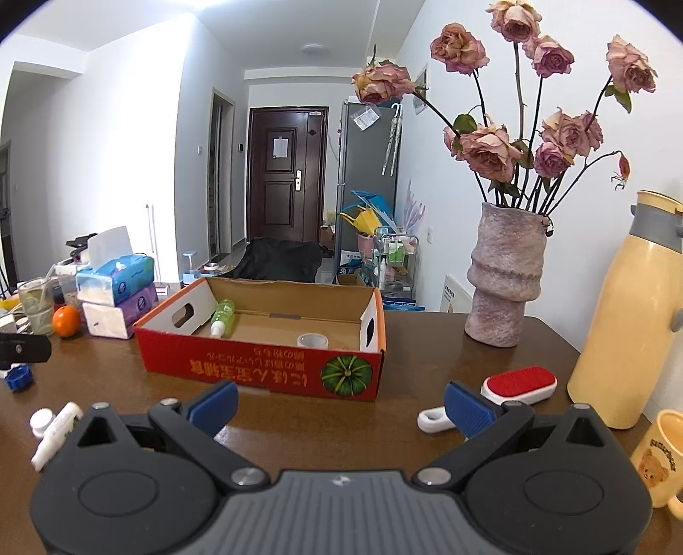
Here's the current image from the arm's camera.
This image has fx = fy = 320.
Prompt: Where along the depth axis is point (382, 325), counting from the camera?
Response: 40.8 centimeters.

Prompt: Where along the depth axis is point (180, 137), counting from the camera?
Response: 227.0 centimeters.

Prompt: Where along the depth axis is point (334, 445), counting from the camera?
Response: 30.4 centimeters.

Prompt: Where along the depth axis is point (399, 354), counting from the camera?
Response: 48.0 centimeters.

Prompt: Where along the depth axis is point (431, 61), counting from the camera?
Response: 155.9 centimeters.

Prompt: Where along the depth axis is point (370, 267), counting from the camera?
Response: 239.0 centimeters.

